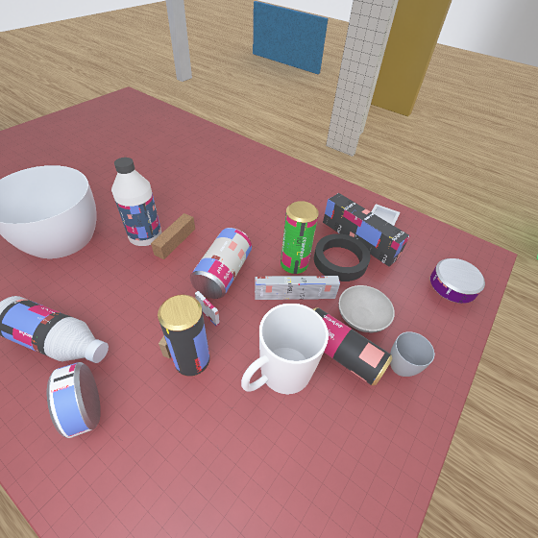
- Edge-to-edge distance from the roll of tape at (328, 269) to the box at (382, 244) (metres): 0.008
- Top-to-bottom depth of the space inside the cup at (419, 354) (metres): 0.049
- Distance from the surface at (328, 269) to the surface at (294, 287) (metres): 0.088
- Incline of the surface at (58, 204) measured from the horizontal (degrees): 68
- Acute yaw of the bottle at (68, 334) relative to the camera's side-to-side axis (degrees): 21
